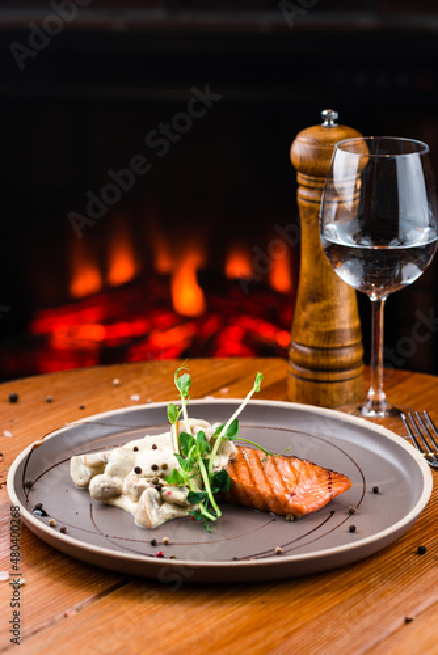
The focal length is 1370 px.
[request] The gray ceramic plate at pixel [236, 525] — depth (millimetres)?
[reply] 861 millimetres
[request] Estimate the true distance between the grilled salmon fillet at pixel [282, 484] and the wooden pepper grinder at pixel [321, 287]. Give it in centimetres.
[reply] 25.4 centimetres
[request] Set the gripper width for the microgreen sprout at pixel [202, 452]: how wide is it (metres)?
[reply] 0.061 metres
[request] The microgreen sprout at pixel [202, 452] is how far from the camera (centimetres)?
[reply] 88.2 centimetres
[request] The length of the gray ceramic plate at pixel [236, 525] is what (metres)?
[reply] 0.267 metres
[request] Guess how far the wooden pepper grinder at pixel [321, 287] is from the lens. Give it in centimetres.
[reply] 109.1 centimetres
